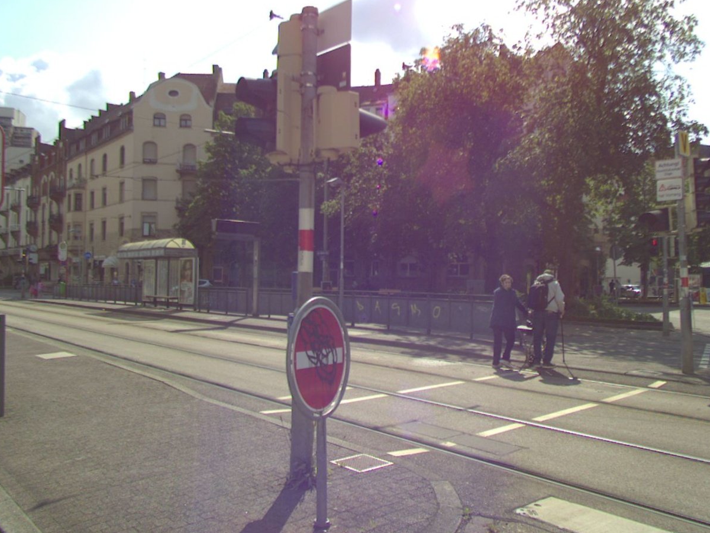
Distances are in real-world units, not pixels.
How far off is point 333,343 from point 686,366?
7.23 meters

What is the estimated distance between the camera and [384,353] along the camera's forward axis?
12.1m

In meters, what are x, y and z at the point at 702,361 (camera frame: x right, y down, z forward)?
(6.52, 1.74, 11.02)

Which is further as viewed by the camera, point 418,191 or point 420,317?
point 418,191

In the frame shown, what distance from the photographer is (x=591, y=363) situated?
9937 mm

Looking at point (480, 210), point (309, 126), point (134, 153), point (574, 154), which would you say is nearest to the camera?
point (309, 126)

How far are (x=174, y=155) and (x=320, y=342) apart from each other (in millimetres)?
47512

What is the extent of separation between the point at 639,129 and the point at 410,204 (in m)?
9.41

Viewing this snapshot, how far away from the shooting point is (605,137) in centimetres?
1869

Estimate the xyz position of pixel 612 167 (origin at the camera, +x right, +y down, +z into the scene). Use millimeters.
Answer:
(8464, -3162, 19233)

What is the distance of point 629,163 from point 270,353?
13544mm

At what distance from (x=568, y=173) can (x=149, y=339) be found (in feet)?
44.0

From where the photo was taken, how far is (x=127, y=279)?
57.2 metres

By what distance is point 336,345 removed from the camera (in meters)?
13.7

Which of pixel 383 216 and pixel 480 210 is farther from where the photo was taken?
pixel 383 216

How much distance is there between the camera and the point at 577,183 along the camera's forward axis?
20.5 metres

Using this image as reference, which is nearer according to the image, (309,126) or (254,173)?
(309,126)

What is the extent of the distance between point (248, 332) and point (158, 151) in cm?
4477

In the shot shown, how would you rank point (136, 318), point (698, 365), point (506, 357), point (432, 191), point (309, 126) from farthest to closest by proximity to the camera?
point (432, 191) → point (136, 318) → point (698, 365) → point (506, 357) → point (309, 126)

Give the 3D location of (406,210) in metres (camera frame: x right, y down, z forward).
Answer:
(2.26, -2.40, 25.90)

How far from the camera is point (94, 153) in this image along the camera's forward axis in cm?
6432

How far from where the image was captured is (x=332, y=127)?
12.6ft

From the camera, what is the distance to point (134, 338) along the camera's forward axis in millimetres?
14916
